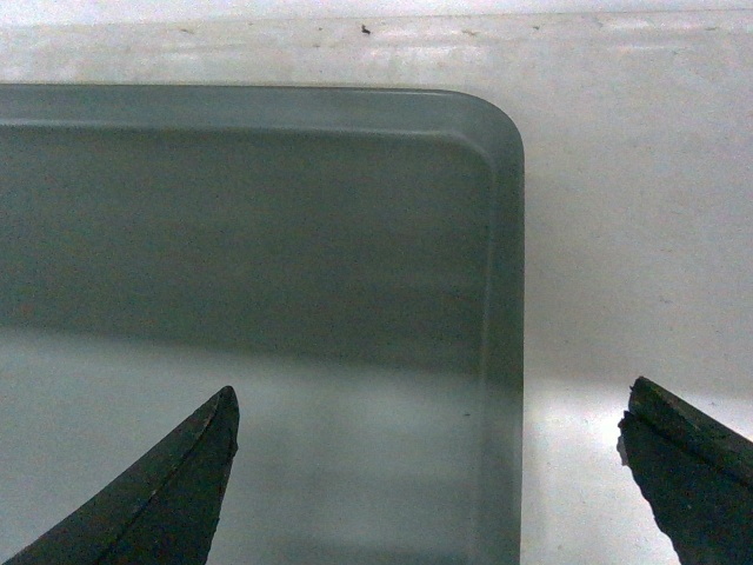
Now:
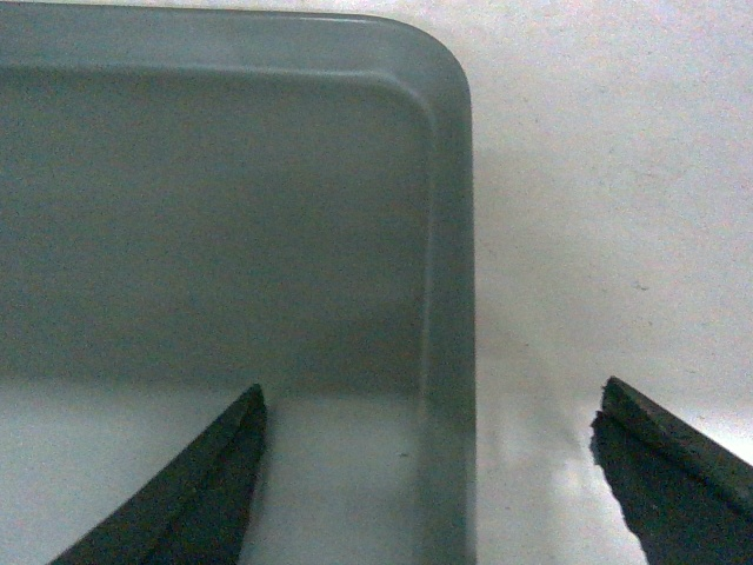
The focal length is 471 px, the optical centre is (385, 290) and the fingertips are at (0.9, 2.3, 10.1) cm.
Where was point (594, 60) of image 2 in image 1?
[629, 121]
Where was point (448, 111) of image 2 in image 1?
[506, 161]
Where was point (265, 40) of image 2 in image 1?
[354, 108]
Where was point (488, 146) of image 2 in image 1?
[537, 188]
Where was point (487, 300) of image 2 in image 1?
[534, 307]
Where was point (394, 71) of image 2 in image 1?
[462, 131]
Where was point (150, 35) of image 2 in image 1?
[268, 106]
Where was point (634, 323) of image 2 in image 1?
[659, 328]
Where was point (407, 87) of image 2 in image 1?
[472, 143]
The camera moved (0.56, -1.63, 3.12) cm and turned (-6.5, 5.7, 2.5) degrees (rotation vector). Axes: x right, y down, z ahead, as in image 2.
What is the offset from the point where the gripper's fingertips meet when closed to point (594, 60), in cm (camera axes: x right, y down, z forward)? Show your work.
Match in image 1: (629, 121)
Lens distortion: small
Without the rotation = (629, 121) rotated by (6.5, -5.7, -2.5) degrees = (574, 57)
Disparity in x = 574 − 594 = -20 px
Pixels from centre = 574 − 385 = 189 px
Depth = (focal length × move right − pixels from centre × move ahead) / disparity = (471 × 0.56 − 189 × 3.12) / (-20) = (263.76 − 589.68) / (-20) = -325.92 / (-20) = 16.3 cm
Right of the camera = (x − centre x) × depth / focal length = (594 − 385) × 16.3 / 471 = 7.2 cm
Down from the camera = (y − centre y) × depth / focal length = (60 − 290) × 16.3 / 471 = -8.0 cm
Offset = (right, down, depth) − fingertips = (7.2, -8.0, 16.3) − (0.9, 2.3, 10.1) = (6.3, -10.3, 6.2) cm
Is that point where the fingertips would close? no
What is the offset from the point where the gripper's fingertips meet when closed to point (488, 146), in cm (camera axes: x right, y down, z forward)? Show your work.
Match in image 1: (537, 188)
Lens distortion: small
Without the rotation = (537, 188) rotated by (6.5, -5.7, -2.5) degrees = (485, 128)
Disparity in y = 128 − 146 = -18 px
Pixels from centre = 128 − 290 = -162 px
Depth = (focal length × move down − pixels from centre × move ahead) / disparity = (471 × (-1.63) − (-162) × 3.12) / (-18) = (-767.73 − (-505.44)) / (-18) = -262.29 / (-18) = 14.6 cm
Right of the camera = (x − centre x) × depth / focal length = (488 − 385) × 14.6 / 471 = 3.2 cm
Down from the camera = (y − centre y) × depth / focal length = (146 − 290) × 14.6 / 471 = -4.5 cm
Offset = (right, down, depth) − fingertips = (3.2, -4.5, 14.6) − (0.9, 2.3, 10.1) = (2.3, -6.8, 4.5) cm
Is that point where the fingertips would close? no
